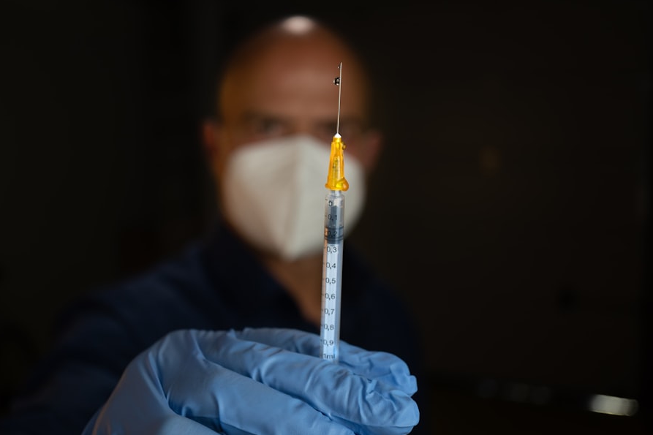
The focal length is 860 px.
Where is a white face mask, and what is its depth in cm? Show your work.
Location: (286, 194)
Opposite edges: (221, 198), (365, 189)
Size in pixels = √((365 - 221)² + (198 - 189)²) = 144 px
Real size ≈ 14.8 cm
Depth = focal length × real size / size in pixels = 860 × 14.8 / 144 = 88.4 cm
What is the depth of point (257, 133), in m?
0.926
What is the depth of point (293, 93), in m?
0.895
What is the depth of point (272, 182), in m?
0.884
